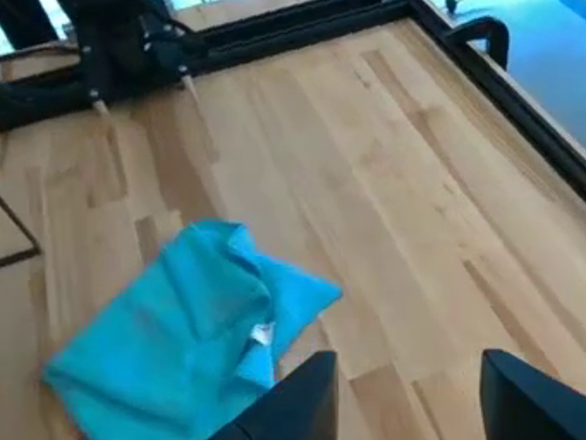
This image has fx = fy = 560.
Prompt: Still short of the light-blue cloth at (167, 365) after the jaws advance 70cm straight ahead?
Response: nope

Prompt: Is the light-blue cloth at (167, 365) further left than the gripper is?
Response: yep

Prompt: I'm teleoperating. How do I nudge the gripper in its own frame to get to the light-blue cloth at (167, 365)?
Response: left 16.5cm, down 16.2cm, forward 29.4cm

